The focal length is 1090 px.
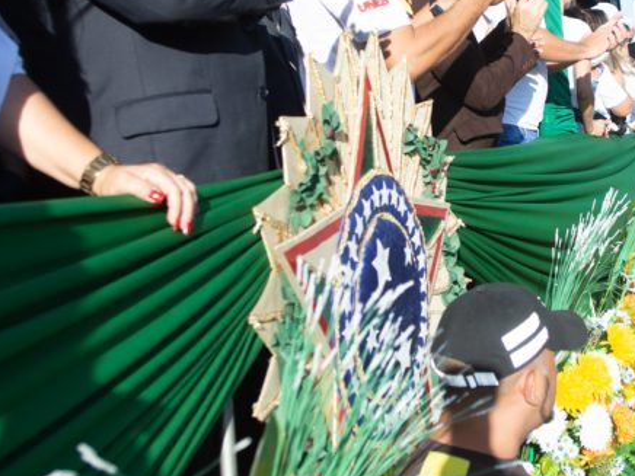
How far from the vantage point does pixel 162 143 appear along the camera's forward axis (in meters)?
2.12

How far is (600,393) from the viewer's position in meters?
3.79

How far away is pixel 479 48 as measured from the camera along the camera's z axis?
3905mm

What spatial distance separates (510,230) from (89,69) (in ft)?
6.49

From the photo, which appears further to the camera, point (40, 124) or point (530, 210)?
point (530, 210)

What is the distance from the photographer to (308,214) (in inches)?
88.8

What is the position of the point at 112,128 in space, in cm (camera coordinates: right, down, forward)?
(-38, -21, 214)

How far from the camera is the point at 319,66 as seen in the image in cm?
235

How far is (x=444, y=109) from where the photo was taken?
12.7ft

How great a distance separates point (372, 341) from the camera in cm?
231

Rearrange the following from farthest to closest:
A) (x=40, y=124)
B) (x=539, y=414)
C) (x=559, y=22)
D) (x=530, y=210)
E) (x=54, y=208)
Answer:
(x=559, y=22), (x=530, y=210), (x=539, y=414), (x=40, y=124), (x=54, y=208)

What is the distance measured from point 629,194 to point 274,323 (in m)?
3.82

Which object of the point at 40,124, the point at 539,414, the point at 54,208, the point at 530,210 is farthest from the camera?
the point at 530,210

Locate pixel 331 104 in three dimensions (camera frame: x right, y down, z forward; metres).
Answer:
(0.03, -0.29, 2.34)

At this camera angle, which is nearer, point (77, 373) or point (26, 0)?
point (77, 373)

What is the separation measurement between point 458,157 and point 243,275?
1.43m

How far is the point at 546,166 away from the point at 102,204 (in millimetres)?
2709

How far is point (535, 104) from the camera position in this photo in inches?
196

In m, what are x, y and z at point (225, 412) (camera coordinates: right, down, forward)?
(-0.17, 0.33, 2.15)

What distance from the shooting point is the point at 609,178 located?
201 inches

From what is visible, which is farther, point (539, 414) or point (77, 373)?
point (539, 414)

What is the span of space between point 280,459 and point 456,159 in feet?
5.16

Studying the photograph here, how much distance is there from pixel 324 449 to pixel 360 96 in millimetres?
836
